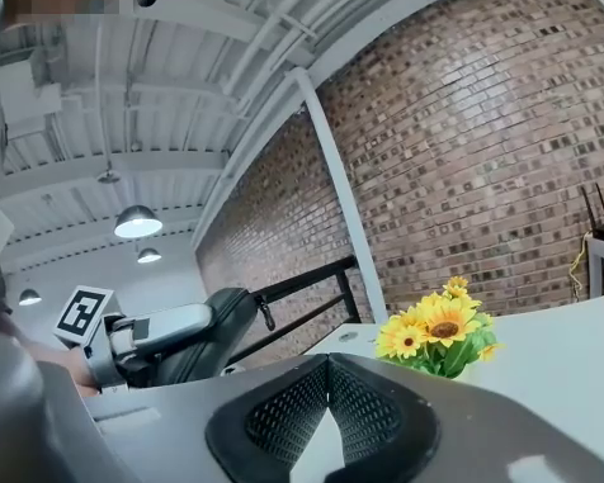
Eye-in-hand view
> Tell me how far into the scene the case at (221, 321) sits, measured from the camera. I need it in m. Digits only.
0.18
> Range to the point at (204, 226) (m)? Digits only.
3.95
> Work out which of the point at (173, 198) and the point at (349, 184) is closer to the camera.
point at (349, 184)
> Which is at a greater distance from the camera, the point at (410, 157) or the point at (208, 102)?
point at (208, 102)
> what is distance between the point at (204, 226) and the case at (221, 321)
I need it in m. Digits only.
4.28
